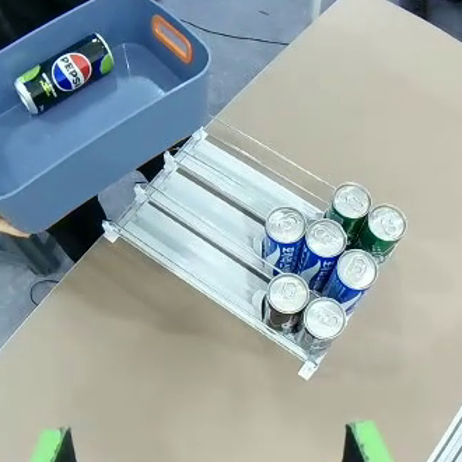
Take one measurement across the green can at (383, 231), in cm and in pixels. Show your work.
Actual size ≈ 4.6 cm
Opposite edges: (367, 220), (397, 241)
Size in pixels = √((397 − 367)² + (241 − 220)²) = 37 px
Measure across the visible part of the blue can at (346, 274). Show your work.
Actual size ≈ 4.6 cm
Opposite edges: (336, 266), (366, 289)
Size in pixels = √((366 − 336)² + (289 − 266)²) = 38 px
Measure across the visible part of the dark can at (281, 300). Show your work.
Actual size ≈ 4.7 cm
Opposite edges: (266, 297), (305, 307)
Size in pixels = √((305 − 266)² + (307 − 297)²) = 40 px
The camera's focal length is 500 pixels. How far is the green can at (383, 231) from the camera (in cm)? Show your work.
Distance from the camera = focal length × actual size ÷ size in pixels = 500 × 4.6 ÷ 37 = 62.2 cm
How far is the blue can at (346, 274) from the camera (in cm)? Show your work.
Distance from the camera = focal length × actual size ÷ size in pixels = 500 × 4.6 ÷ 38 = 60.5 cm
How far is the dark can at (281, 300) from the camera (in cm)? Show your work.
Distance from the camera = focal length × actual size ÷ size in pixels = 500 × 4.7 ÷ 40 = 58.8 cm
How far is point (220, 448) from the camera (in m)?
0.663
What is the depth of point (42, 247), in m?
1.603
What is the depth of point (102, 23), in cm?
58.8
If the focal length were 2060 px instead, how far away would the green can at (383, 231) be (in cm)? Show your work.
Distance from the camera = focal length × actual size ÷ size in pixels = 2060 × 4.6 ÷ 37 = 256.1 cm
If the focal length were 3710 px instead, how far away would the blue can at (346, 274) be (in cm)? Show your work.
Distance from the camera = focal length × actual size ÷ size in pixels = 3710 × 4.6 ÷ 38 = 449.1 cm
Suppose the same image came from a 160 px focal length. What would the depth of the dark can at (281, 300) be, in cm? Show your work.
Distance from the camera = focal length × actual size ÷ size in pixels = 160 × 4.7 ÷ 40 = 18.8 cm
